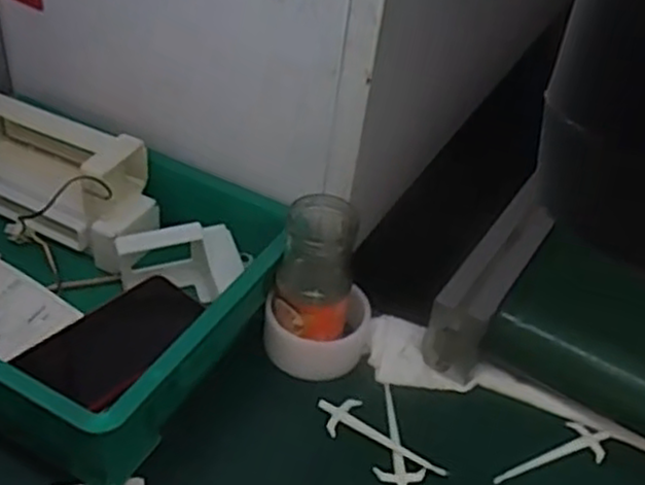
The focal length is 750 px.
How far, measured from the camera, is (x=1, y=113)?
0.681 meters

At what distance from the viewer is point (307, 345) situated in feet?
1.922

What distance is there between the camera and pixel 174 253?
0.661 m

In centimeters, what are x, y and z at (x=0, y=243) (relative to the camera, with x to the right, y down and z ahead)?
(-28.7, 0.1, 66.3)

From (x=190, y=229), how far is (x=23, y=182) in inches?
7.31

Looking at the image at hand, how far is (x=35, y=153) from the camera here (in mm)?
698

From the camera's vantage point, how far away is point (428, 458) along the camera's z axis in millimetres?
544

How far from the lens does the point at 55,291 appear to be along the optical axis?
62.6 centimetres

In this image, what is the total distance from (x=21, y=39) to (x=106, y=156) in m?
0.176

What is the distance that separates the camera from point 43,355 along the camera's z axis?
63.7cm

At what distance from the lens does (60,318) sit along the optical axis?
0.598 meters

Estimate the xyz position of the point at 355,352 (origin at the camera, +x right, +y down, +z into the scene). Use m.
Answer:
(0.027, 0.089, 0.609)

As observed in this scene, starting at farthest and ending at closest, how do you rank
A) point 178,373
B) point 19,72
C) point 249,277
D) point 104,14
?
point 19,72 > point 104,14 > point 249,277 > point 178,373

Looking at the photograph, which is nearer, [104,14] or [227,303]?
[227,303]

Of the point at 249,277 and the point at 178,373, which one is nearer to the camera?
the point at 178,373

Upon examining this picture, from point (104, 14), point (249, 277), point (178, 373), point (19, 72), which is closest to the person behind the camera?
point (178, 373)

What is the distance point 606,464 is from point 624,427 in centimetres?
3.7

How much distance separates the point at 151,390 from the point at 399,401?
204 mm

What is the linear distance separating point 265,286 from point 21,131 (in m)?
0.291

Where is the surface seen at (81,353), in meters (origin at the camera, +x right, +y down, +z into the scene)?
(-0.218, 0.101, 0.672)

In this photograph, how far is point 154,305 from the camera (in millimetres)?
691

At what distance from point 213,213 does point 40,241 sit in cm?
15.9
